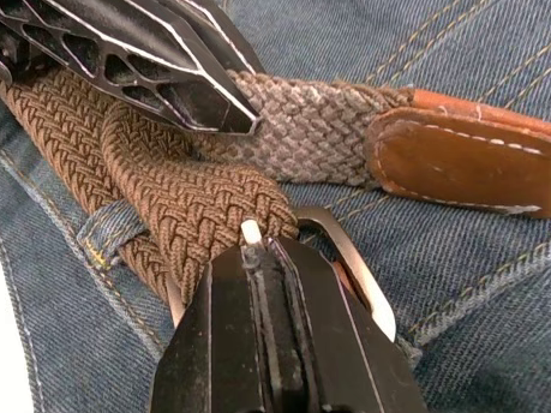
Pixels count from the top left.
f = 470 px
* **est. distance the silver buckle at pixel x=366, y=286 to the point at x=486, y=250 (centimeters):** 2.7
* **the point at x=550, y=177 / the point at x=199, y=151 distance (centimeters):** 8.1
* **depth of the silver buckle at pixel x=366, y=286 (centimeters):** 9.5
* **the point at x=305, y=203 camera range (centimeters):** 12.2
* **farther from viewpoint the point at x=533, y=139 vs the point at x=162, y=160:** point at x=162, y=160
